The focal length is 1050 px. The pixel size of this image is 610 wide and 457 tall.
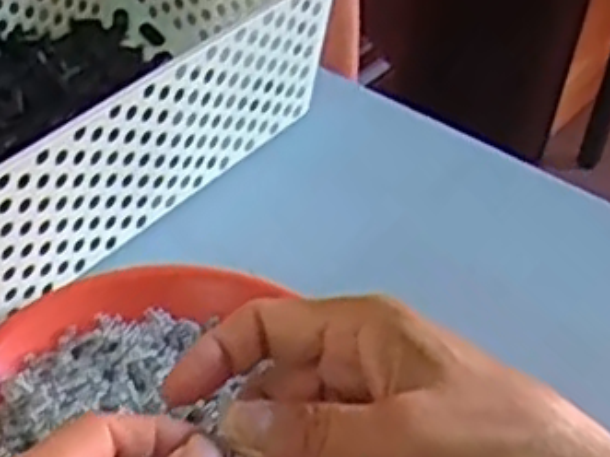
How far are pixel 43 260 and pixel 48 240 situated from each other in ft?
0.044

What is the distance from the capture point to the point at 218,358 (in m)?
0.359

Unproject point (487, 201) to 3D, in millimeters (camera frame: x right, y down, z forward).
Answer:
(111, -16, 653)

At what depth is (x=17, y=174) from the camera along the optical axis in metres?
0.447

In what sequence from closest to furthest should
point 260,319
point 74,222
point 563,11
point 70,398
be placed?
point 260,319
point 70,398
point 74,222
point 563,11

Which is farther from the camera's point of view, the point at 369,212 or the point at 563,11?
the point at 563,11

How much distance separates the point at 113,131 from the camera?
48.7cm

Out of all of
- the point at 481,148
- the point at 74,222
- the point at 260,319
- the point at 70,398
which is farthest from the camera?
the point at 481,148

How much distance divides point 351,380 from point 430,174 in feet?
1.079

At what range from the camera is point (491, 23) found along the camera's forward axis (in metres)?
1.582

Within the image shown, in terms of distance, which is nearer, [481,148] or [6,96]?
[6,96]

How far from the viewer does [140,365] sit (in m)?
0.483

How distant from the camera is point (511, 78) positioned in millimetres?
1619

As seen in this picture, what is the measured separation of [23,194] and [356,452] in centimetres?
21.1

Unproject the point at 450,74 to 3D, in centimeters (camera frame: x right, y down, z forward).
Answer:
(22.5, -23.9, 165.1)

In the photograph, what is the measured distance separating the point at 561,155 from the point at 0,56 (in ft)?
3.991

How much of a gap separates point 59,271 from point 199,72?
12.2cm

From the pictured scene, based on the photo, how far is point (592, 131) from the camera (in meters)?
1.657

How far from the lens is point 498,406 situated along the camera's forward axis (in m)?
0.327

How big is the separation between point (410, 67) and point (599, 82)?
0.281 m

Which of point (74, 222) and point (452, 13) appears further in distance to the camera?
point (452, 13)

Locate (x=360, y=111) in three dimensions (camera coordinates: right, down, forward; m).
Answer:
(0.036, -0.076, 0.685)

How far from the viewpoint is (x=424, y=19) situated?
5.270 feet
